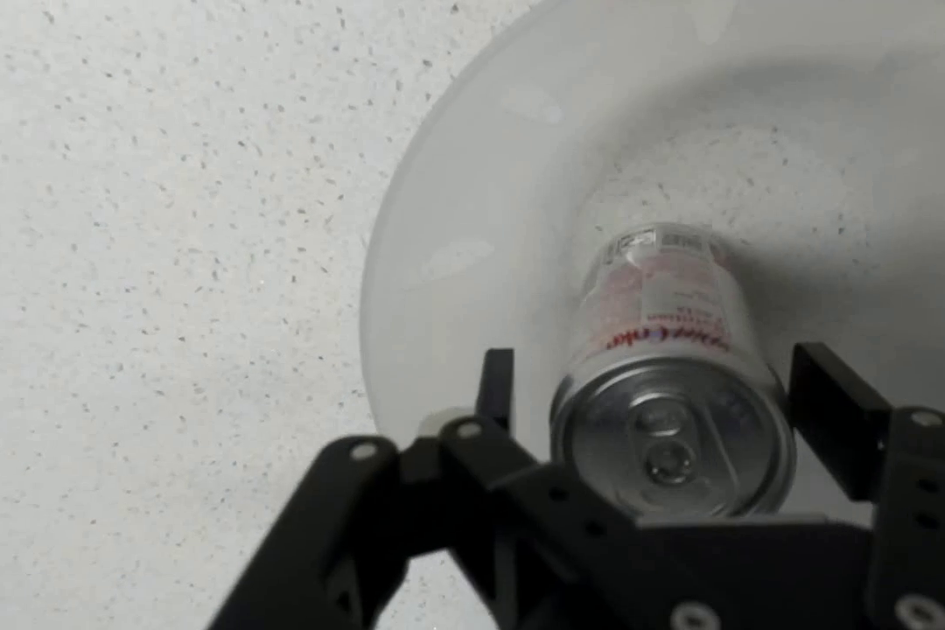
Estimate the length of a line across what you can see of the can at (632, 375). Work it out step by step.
True size ~ 4.6 cm
Endpoints: (560, 384), (765, 361)
Apparent size = sqrt((765 - 560)**2 + (384 - 361)**2) = 206 px
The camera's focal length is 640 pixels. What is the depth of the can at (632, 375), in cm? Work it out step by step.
Distance = focal length * true size / apparent size = 640 * 4.6 / 206 = 14.3 cm
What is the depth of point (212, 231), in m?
0.258
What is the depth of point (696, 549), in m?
0.092
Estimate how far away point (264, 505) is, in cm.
30.8
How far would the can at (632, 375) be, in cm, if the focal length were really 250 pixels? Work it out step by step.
Distance = focal length * true size / apparent size = 250 * 4.6 / 206 = 5.6 cm
